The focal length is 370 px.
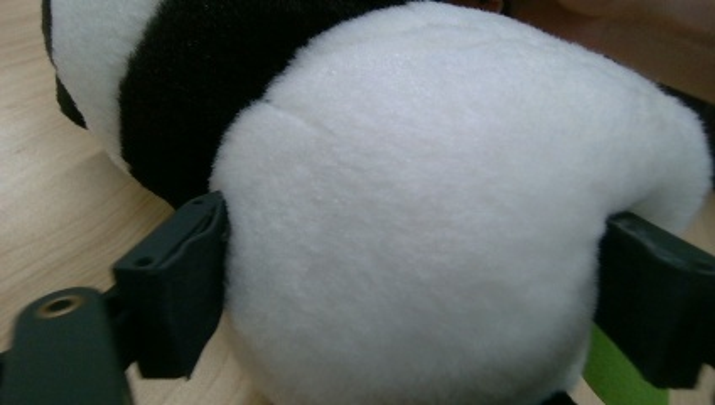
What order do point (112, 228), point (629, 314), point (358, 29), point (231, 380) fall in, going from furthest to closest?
point (112, 228), point (231, 380), point (358, 29), point (629, 314)

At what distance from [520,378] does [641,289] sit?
1.12 inches

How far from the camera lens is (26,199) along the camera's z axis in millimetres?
164

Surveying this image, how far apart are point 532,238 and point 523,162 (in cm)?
1.5

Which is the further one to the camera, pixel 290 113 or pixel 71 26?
pixel 71 26

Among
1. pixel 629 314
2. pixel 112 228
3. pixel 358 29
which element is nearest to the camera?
pixel 629 314

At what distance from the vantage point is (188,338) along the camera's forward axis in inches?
2.71

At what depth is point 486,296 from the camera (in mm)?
69

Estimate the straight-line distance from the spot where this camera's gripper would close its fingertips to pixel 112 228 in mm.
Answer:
131

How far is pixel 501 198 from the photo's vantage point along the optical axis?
7.0 cm

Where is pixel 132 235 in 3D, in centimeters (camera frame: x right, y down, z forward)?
(-10.1, 1.5, 16.3)

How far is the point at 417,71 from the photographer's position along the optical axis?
0.260 feet

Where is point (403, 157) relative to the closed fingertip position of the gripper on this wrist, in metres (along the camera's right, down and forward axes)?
(0.000, -0.011, -0.037)

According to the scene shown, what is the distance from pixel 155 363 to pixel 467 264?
0.061 metres

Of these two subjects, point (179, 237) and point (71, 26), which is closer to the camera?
point (179, 237)

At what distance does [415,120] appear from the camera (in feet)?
0.251

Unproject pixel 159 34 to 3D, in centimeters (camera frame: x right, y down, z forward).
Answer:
(-5.8, -4.9, 10.6)

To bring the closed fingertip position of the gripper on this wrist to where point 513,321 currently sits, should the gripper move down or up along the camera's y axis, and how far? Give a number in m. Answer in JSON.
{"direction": "down", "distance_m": 0.021}

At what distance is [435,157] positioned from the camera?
0.074 metres

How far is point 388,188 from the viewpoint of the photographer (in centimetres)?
7.4

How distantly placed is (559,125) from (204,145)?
96 millimetres

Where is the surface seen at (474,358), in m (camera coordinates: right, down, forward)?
(0.023, 0.030, 0.070)

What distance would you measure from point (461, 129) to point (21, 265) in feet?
0.572

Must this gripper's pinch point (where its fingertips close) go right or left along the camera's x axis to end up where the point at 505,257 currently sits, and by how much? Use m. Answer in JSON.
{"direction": "right", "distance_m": 0.018}

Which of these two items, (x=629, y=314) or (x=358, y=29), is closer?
(x=629, y=314)

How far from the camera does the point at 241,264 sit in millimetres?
84

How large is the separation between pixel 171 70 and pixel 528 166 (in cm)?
10.1
